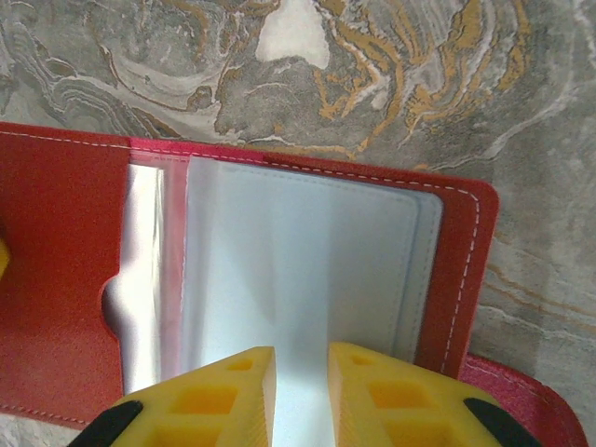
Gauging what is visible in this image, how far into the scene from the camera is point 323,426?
106mm

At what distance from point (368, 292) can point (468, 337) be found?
0.025 meters

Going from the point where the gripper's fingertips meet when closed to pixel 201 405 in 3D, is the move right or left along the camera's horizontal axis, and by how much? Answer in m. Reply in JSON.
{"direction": "left", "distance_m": 0.021}

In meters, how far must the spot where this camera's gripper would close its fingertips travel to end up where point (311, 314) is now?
0.012

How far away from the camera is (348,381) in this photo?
71 mm

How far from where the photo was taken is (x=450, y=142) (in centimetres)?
8.2

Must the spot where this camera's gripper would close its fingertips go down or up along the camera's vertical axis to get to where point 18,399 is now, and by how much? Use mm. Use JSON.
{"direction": "down", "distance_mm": 30}

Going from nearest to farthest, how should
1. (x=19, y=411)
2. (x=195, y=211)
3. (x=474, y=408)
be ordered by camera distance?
(x=474, y=408) → (x=195, y=211) → (x=19, y=411)

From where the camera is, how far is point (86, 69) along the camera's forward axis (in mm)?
126

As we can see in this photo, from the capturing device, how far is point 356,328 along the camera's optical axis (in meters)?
0.094

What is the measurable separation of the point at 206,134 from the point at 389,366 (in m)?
0.081

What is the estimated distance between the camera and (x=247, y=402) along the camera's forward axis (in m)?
0.064

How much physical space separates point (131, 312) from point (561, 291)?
119 mm

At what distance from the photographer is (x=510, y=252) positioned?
0.080m

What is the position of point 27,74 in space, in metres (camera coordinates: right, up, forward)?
(-0.106, 0.058, 0.140)

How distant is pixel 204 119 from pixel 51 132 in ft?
0.159

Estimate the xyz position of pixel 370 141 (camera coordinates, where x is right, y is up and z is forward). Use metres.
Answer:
(0.017, 0.020, 0.089)

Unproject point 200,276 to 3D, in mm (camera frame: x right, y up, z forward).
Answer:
(-29, -15, 107)

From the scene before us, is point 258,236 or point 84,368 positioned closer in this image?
point 258,236

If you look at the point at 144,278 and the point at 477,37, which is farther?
the point at 144,278

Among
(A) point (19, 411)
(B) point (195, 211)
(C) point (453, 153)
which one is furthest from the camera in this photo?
(A) point (19, 411)

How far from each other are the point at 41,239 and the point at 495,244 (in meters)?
0.132

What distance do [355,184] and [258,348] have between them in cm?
4.6

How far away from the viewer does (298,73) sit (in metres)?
0.094

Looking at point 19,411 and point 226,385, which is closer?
point 226,385

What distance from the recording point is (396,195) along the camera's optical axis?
84mm

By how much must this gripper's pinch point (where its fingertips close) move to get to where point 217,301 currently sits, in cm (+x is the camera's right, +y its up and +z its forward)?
(-2.5, 1.3, 1.3)
